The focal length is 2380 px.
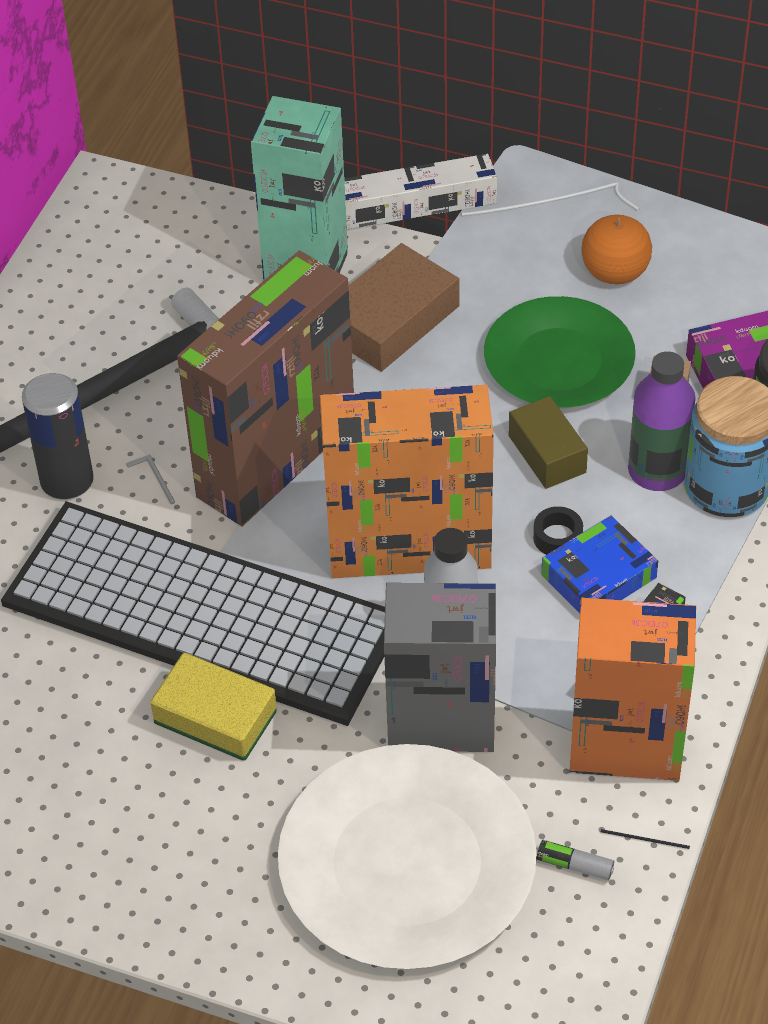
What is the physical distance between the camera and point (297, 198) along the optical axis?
2.40 metres

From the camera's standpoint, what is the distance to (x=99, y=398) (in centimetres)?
240.7

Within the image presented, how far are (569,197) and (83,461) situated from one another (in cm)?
63.6

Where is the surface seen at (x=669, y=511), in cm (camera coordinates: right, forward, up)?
(27.7, 230.9, 0.0)

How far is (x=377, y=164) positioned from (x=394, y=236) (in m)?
0.40

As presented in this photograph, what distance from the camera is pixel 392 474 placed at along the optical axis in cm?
215.2

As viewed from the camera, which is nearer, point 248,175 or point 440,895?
point 440,895

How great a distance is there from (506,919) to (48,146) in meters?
1.03

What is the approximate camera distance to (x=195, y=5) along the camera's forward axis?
2844mm

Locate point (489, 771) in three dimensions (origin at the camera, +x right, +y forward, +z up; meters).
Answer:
(0.093, 2.109, -0.230)

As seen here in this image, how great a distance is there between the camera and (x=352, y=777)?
2114 millimetres

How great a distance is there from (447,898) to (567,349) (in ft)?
2.13

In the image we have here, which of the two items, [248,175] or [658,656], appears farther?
[248,175]

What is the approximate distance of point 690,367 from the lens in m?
2.43

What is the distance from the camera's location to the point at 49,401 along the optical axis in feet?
7.36

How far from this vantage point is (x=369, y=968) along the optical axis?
2.01 metres

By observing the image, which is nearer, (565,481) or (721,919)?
(565,481)
